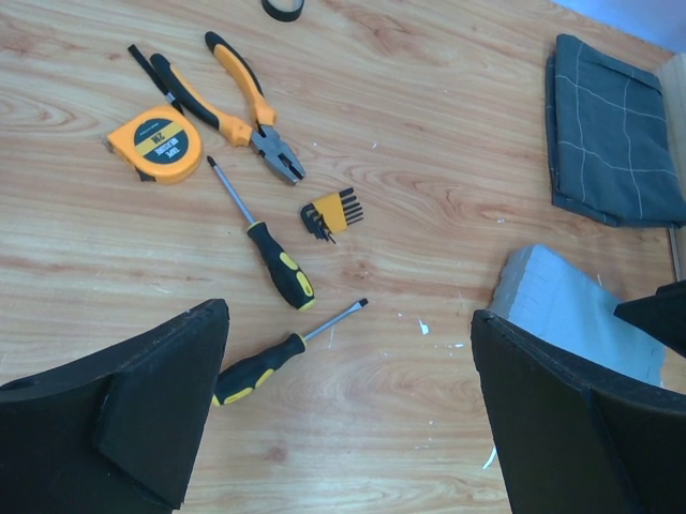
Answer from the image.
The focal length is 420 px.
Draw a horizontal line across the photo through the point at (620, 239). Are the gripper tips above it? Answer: no
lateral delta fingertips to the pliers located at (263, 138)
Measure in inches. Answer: 3.2in to the left
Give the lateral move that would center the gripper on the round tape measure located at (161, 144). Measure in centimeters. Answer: 15.6cm to the left
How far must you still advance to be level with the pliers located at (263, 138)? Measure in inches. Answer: about 9.4in
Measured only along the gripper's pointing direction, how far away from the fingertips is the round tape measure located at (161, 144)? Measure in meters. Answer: about 0.203m
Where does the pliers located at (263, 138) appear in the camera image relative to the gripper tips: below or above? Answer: above
